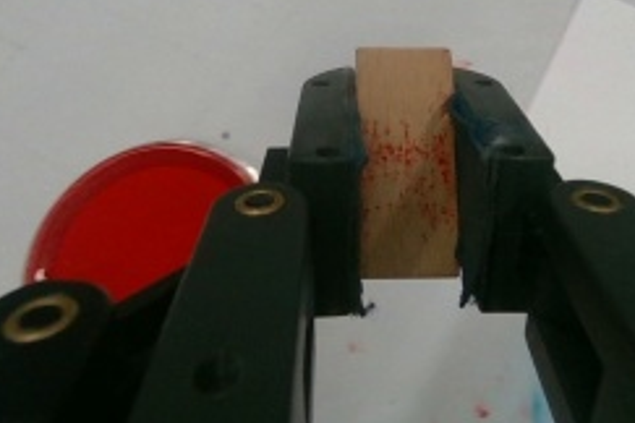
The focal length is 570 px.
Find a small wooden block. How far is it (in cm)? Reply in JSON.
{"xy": [403, 77], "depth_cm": 10.1}
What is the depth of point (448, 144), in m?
0.100
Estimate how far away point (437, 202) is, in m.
0.099
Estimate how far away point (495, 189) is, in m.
0.083
